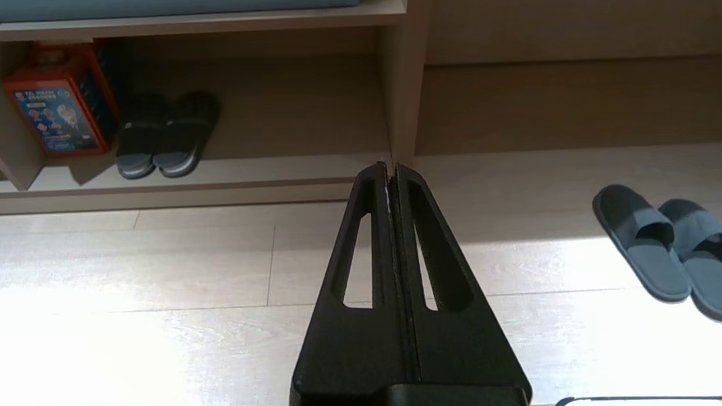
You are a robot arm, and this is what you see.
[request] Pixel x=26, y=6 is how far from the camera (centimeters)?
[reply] About 64.3 centimeters.
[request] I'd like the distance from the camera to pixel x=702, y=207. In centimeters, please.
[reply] Estimated at 96.1 centimeters.
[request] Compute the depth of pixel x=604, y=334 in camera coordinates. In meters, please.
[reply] About 0.778 meters.
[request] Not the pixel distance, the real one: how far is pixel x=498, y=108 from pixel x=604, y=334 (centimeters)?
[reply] Around 64.0 centimeters.
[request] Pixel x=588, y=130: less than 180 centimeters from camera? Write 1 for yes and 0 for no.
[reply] 1
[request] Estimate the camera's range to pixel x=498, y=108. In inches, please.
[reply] About 46.9 inches from the camera.
